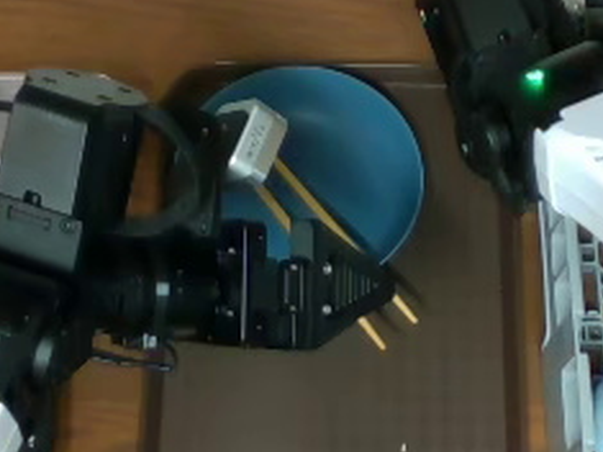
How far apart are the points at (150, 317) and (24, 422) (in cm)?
10.2
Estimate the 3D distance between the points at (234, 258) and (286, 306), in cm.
3.5
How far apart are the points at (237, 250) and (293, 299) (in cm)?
3.7
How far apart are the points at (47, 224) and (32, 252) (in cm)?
1.6
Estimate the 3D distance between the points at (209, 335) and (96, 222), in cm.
9.7
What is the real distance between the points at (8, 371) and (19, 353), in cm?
0.8
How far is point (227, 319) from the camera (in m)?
0.590
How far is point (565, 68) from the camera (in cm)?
64.6
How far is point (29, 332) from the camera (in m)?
0.472
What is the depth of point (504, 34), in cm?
69.6
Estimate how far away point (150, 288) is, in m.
0.572
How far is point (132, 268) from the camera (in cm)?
56.7
